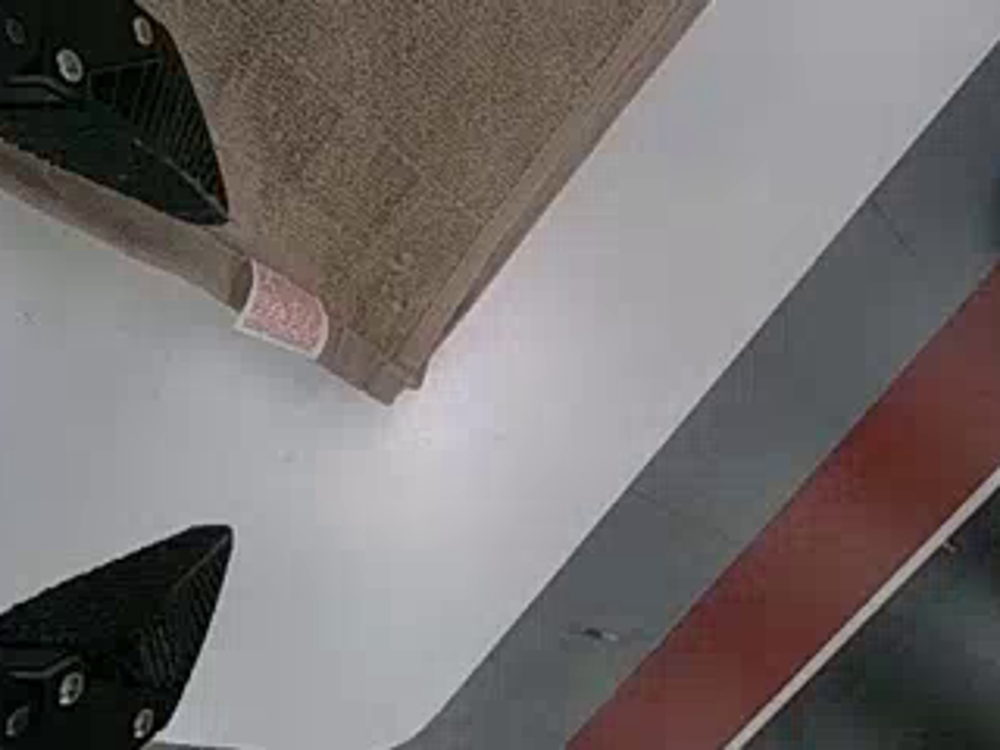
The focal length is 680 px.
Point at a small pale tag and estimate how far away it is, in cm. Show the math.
Pixel: (285, 314)
Edge pixels: (273, 343), (295, 285)
Size in the image = √((295 - 273)² + (343 - 285)²) = 62 px
Physical size ≈ 1.9 cm
Depth = focal length · physical size / size in the image = 680 · 1.9 / 62 = 20.8 cm
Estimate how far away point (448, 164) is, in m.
0.225
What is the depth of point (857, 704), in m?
2.827
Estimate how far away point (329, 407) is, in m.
0.261
